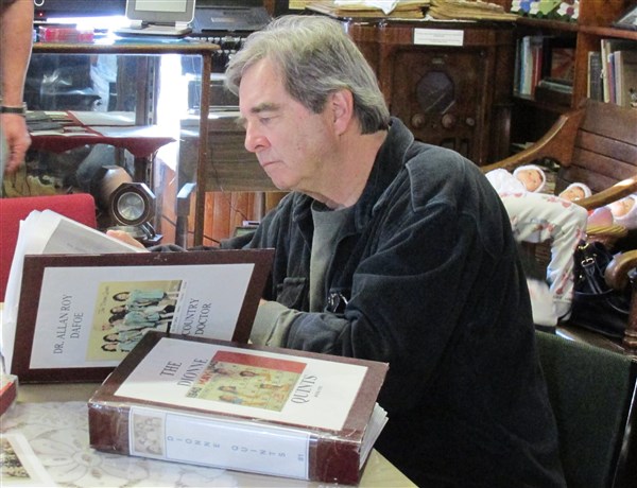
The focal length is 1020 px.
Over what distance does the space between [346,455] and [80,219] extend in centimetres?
118

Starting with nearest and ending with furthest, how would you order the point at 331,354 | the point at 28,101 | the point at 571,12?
1. the point at 331,354
2. the point at 28,101
3. the point at 571,12

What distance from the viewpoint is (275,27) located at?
5.52ft

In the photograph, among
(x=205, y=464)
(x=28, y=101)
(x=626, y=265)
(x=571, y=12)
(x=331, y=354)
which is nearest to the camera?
(x=205, y=464)

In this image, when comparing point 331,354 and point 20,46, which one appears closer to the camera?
point 331,354

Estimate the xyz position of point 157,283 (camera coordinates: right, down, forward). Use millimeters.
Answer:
(-203, 50, 1295)

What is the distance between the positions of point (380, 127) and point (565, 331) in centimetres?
147

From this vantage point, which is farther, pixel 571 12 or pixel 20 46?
pixel 571 12

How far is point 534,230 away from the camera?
2932 mm

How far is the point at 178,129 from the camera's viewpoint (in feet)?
11.1

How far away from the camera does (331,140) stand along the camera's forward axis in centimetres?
166

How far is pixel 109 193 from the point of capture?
3.31 metres

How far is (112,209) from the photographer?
3.31 metres

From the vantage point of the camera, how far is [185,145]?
3.40 metres

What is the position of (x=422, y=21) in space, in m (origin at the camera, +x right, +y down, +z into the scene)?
(0.39, -0.83, 3.83)

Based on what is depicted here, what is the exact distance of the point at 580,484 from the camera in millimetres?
1548

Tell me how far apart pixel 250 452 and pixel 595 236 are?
84.4 inches

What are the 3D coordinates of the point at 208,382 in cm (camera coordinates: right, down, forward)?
(-13, 16, 122)

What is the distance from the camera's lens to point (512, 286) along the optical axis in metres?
1.59

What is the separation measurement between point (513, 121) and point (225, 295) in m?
3.30

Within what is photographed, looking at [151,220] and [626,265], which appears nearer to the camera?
[626,265]

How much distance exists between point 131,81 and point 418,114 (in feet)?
3.87

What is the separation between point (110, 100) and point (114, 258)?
2.19 meters
